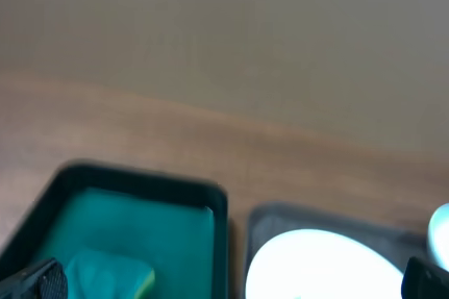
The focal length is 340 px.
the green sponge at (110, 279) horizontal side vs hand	Left.
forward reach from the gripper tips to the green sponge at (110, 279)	13.1 centimetres.
